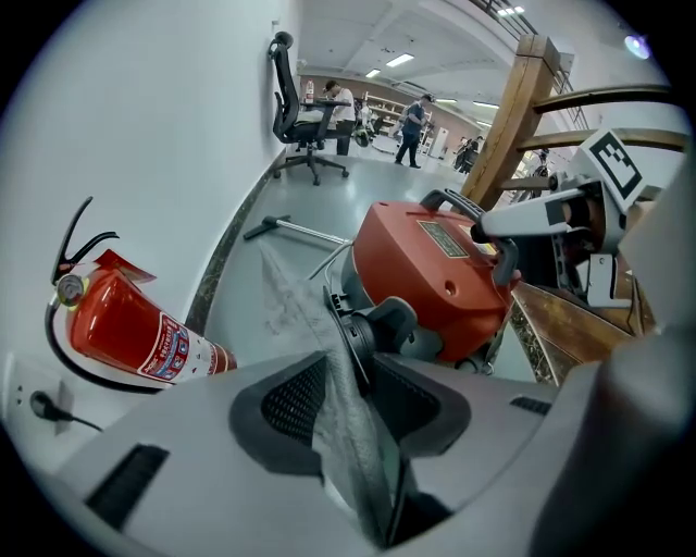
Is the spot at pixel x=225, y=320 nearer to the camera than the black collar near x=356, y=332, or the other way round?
black collar near x=356, y=332
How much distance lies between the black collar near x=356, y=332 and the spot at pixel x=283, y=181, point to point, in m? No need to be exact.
1.48
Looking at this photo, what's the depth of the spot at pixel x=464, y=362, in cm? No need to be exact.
15
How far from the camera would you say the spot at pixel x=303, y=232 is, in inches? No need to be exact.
28
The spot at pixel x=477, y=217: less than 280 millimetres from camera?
yes
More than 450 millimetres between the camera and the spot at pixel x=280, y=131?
yes
